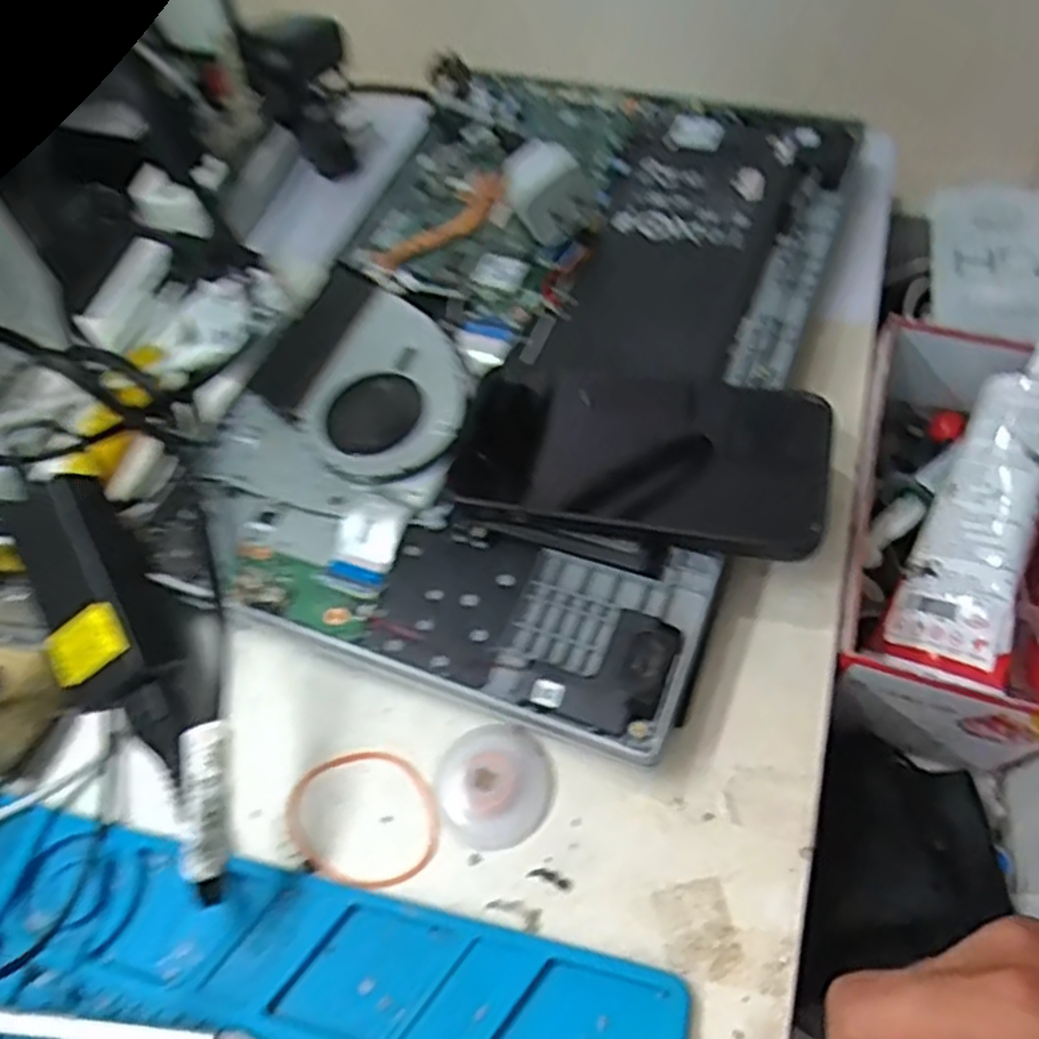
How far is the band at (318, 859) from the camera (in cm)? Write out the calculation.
Endpoints: (285, 820), (440, 821)
Physical size: about 5.8 cm
Size in the image = sqrt((440 - 285)^2 + (821 - 820)^2) = 155 px
Focal length: about 880 px
Depth = focal length * physical size / size in the image = 880 * 5.8 / 155 = 32.9 cm
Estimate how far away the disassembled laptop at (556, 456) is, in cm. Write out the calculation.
Endpoints: (671, 96), (446, 690)
Physical size: about 30.1 cm
Size in the image = sqrt((671 - 446)^2 + (690 - 96)^2) = 635 px
Depth = focal length * physical size / size in the image = 880 * 30.1 / 635 = 41.7 cm
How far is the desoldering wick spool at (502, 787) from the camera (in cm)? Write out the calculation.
Endpoints: (493, 723), (493, 851)
Physical size: about 4.7 cm
Size in the image = 851 - 723 = 128 px
Depth = focal length * physical size / size in the image = 880 * 4.7 / 128 = 32.3 cm
